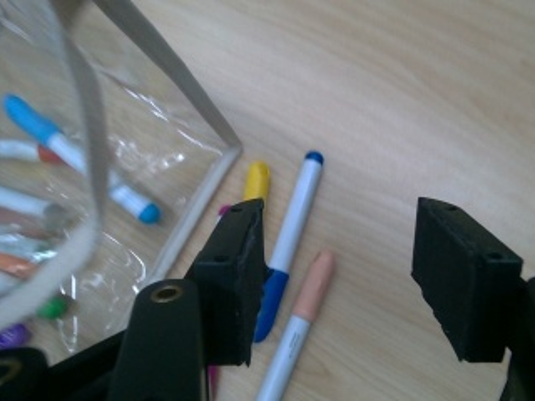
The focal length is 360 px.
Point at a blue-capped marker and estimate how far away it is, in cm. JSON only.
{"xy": [295, 226], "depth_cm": 24.8}
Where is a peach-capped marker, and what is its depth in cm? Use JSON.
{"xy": [311, 293], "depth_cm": 23.7}
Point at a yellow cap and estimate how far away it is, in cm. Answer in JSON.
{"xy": [258, 177], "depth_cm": 25.4}
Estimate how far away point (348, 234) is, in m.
0.258
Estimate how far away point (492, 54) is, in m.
0.303
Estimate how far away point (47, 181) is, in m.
0.268
